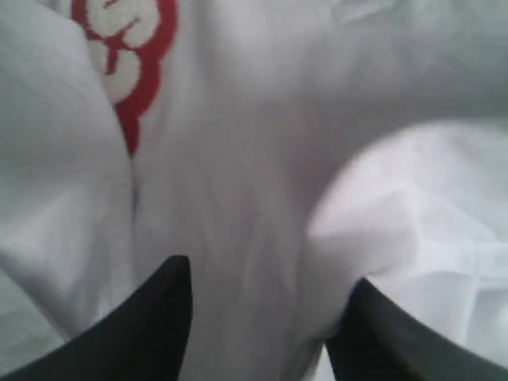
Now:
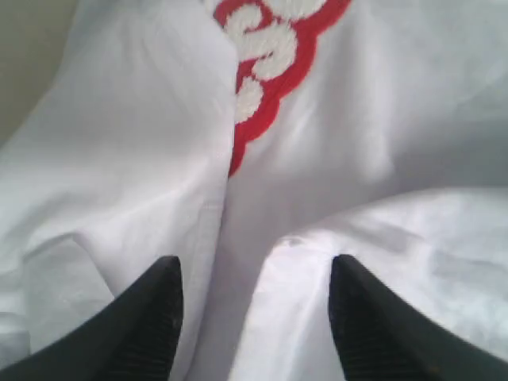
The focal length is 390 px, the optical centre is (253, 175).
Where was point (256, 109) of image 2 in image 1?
[137, 78]
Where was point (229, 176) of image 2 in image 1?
[131, 156]
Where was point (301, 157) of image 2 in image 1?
[192, 115]
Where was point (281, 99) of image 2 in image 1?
[159, 61]
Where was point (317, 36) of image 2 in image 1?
out of view
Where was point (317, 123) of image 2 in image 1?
[200, 75]
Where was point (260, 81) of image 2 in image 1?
[134, 49]
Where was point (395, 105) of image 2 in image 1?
[269, 31]
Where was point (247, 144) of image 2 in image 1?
[139, 118]
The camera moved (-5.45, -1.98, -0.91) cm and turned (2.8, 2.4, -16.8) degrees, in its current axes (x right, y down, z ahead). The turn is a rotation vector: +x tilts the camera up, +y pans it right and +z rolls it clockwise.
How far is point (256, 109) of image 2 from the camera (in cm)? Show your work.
Match in image 1: (137, 78)
Lens distortion: small
With the camera's turn undone = (137, 78) rotated by (-2.8, -2.4, 16.8) degrees = (151, 65)
Disparity in x = 151 − 256 = -105 px
Pixels from centre = 151 − 253 = -102 px
Depth = (focal length × move right − pixels from centre × move ahead) ÷ disparity = (390 × (-5.45) − (-102) × (-0.91)) ÷ (-105) = (-2125.5 − 92.82) ÷ (-105) = -2218.32 ÷ (-105) = 21.1 cm
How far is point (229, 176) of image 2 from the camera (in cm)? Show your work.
Match in image 1: (131, 156)
Lens distortion: small
With the camera's turn undone = (131, 156) rotated by (-2.8, -2.4, 16.8) degrees = (122, 137)
Disparity in x = 122 − 229 = -107 px
Pixels from centre = 122 − 253 = -131 px
Depth = (focal length × move right − pixels from centre × move ahead) ÷ disparity = (390 × (-5.45) − (-131) × (-0.91)) ÷ (-107) = (-2125.5 − 119.21) ÷ (-107) = -2244.71 ÷ (-107) = 21.0 cm
